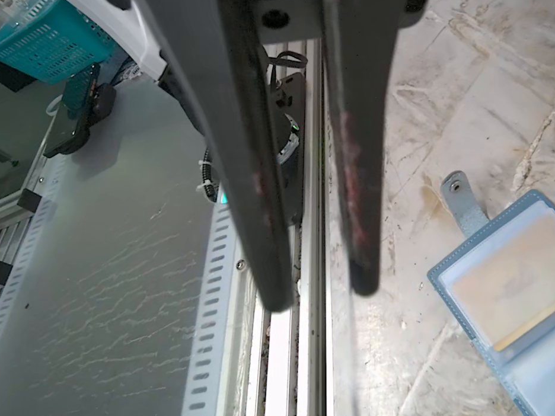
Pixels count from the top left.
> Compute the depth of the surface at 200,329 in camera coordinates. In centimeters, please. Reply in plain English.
The surface at 200,329 appears at a camera distance of 40.0 centimeters.
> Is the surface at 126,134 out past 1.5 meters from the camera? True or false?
False.
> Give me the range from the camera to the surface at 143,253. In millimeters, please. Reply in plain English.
The surface at 143,253 sits 508 millimeters from the camera.
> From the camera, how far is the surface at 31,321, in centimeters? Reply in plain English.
The distance from the camera to the surface at 31,321 is 57.6 centimeters.
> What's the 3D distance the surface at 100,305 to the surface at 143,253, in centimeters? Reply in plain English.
The segment joining the surface at 100,305 and the surface at 143,253 has a length of 7.2 centimeters.
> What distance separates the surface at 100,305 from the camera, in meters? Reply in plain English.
In this image, the depth of the surface at 100,305 is roughly 0.510 meters.
